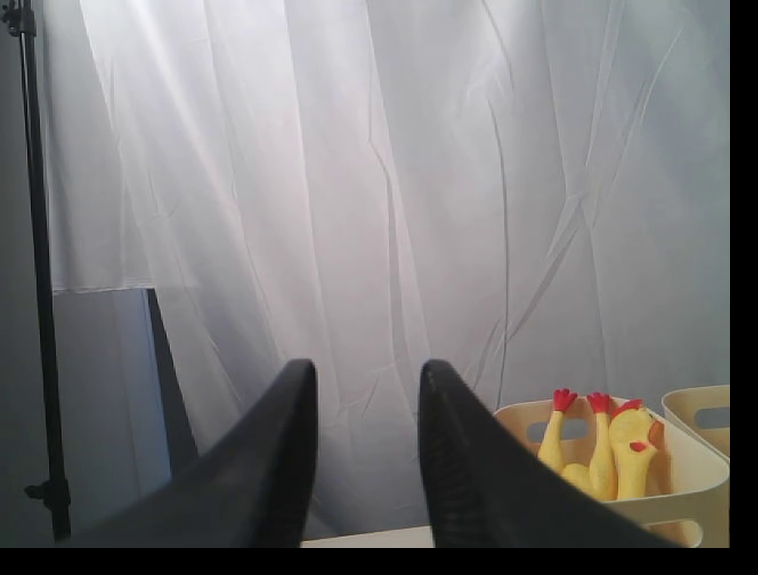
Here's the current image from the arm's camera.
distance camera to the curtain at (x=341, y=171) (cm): 81.7
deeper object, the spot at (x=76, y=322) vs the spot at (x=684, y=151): spot at (x=76, y=322)
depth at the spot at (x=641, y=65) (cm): 76.1
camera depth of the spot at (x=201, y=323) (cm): 92.9
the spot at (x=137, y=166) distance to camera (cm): 88.8
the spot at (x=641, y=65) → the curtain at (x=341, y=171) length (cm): 43.0
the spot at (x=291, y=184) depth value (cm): 83.0
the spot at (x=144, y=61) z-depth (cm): 84.7
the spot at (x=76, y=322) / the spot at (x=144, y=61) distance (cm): 50.8
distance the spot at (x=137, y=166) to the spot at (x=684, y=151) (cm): 80.4
